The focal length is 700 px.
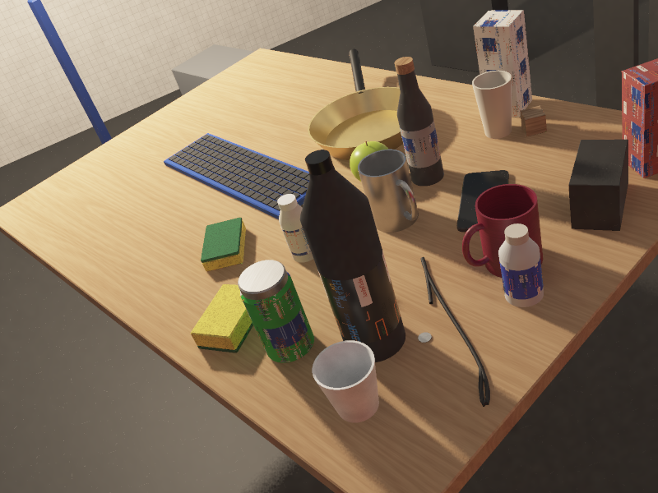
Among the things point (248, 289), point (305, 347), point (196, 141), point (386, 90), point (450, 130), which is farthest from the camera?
point (196, 141)

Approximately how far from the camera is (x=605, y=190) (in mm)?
1005

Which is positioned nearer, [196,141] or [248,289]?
[248,289]

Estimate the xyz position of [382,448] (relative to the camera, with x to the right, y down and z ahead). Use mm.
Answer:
(66, 246, 855)

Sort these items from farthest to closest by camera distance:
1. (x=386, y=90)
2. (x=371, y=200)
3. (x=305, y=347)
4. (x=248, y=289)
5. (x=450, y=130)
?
(x=386, y=90) → (x=450, y=130) → (x=371, y=200) → (x=305, y=347) → (x=248, y=289)

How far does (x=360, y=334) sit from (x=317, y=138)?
62.9 centimetres

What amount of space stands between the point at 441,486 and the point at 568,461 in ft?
3.172

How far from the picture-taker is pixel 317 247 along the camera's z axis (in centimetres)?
85.5

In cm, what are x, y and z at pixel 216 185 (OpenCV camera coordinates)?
(-23.0, -12.6, 143.7)

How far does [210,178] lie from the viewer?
146.0cm

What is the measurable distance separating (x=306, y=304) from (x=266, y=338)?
0.137 m

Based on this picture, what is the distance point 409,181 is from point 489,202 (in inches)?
6.42

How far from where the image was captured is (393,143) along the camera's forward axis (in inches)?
53.92

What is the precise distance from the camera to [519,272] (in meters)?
0.935

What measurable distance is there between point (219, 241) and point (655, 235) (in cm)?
70.8

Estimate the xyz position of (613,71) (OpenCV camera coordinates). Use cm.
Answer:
(102.7, -63.4, 253.2)

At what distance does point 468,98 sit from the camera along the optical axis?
4.837ft

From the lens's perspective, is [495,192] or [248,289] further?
[495,192]

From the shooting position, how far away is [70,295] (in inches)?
106.39

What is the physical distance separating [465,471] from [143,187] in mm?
1004

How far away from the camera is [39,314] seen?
2658mm

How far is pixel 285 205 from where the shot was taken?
112.3cm
